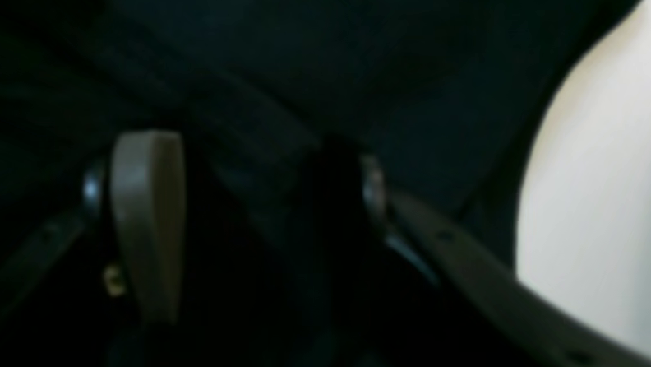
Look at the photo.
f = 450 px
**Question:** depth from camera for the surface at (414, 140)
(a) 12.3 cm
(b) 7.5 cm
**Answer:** a

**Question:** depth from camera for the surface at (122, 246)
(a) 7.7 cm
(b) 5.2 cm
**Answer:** a

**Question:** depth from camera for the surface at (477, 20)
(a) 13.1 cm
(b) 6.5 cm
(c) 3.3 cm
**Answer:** a

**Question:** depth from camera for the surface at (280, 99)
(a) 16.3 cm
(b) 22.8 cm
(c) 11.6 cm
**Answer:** c

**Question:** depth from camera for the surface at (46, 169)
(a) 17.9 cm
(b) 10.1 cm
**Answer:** b

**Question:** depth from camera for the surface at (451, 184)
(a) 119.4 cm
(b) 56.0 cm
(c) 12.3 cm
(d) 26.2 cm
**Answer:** c

